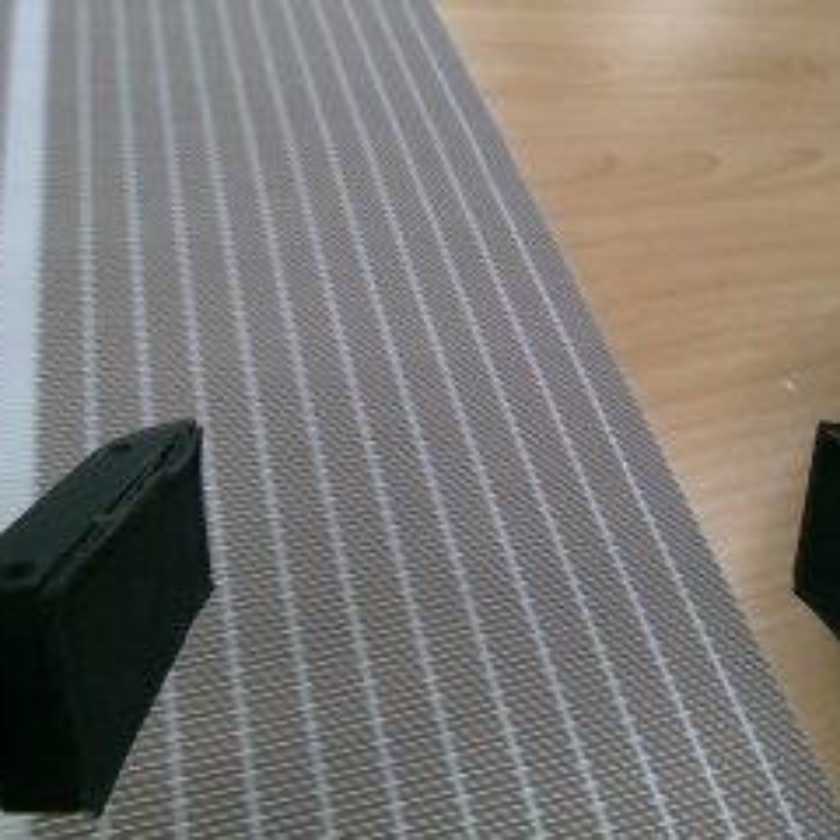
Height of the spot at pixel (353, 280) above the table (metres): 0.000
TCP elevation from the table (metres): 0.064
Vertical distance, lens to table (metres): 0.158
